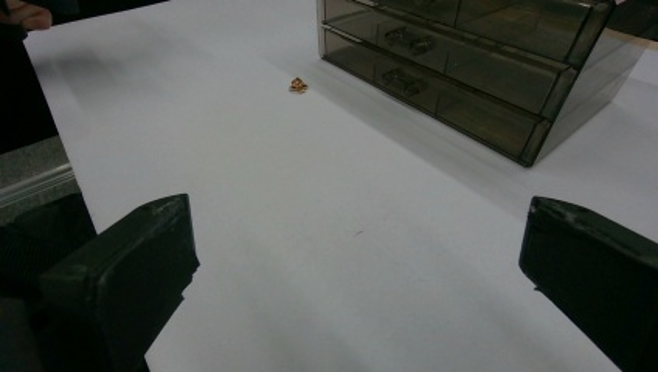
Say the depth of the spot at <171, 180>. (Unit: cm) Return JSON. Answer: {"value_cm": 23.3}
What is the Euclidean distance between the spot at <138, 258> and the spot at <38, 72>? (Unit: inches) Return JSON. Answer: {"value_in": 17.1}
